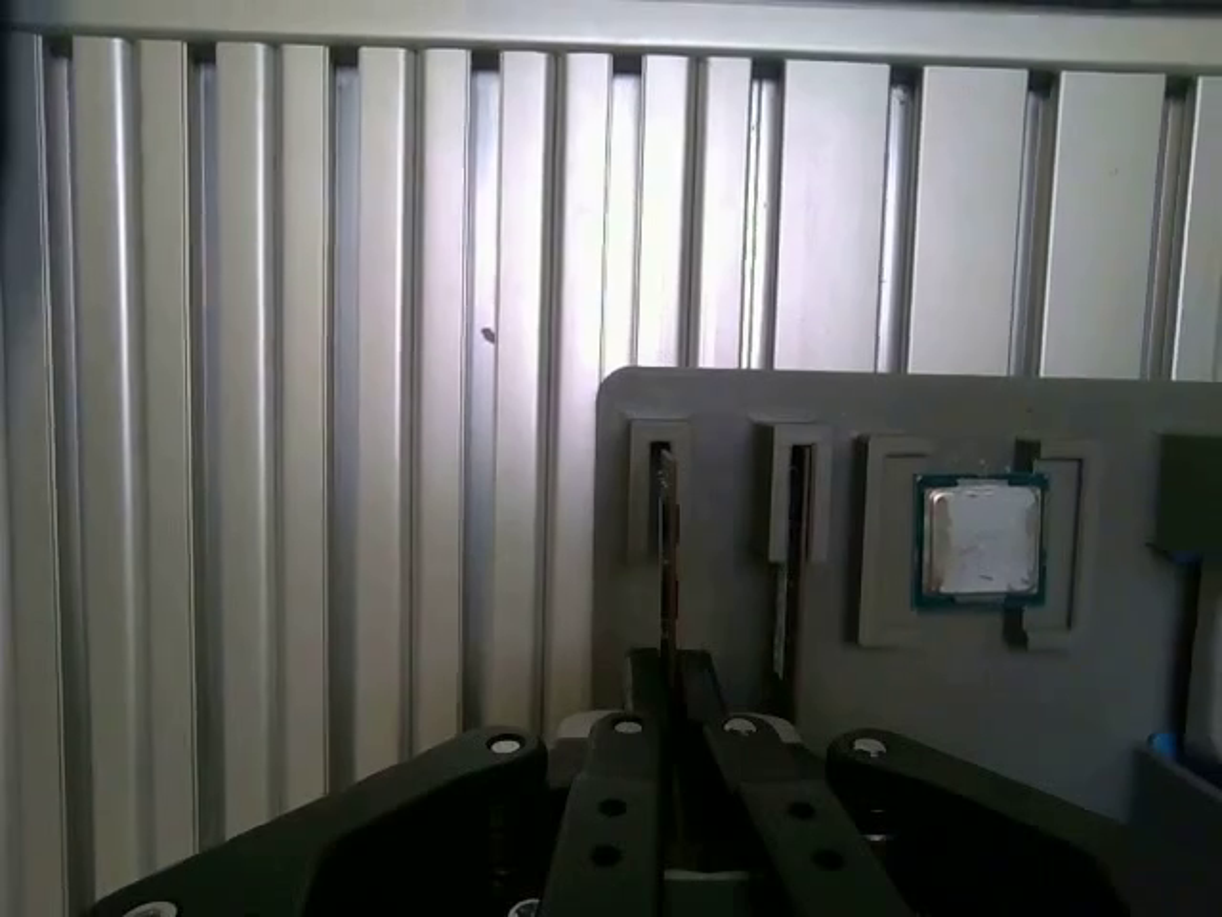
- How wide is the square processor chip, so I know how far to open the claw?
A: 32.6 centimetres B: 7.2 centimetres C: 15.3 centimetres D: 3.4 centimetres
- D
- distance from camera to the grey holder plate?
A: 21.6 centimetres B: 39.9 centimetres C: 73.7 centimetres
- A
